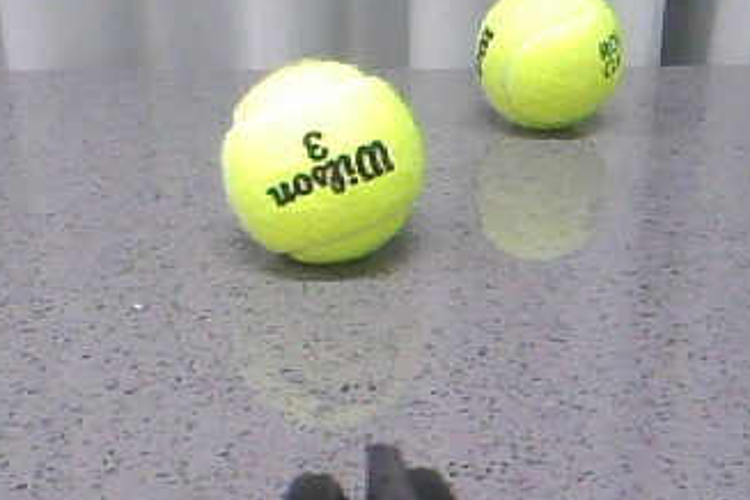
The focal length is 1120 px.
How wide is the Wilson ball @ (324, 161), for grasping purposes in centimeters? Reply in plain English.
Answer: The span of the Wilson ball @ (324, 161) from edge to edge is 7 centimetres.
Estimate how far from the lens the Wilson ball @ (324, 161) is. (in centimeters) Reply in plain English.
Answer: From where the picture was taken, the Wilson ball @ (324, 161) is about 36 centimetres away.
